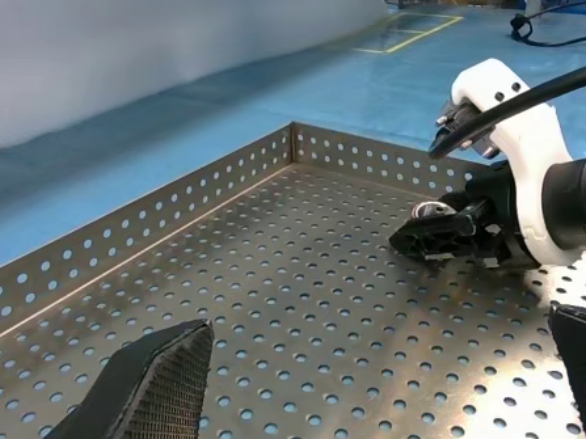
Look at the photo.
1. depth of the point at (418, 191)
about 16.6 inches
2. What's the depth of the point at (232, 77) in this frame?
about 29.8 inches
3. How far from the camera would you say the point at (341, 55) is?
about 33.2 inches
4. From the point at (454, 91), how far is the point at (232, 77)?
about 20.8 inches
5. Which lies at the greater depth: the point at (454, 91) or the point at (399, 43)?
the point at (399, 43)
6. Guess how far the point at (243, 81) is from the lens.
about 29.1 inches
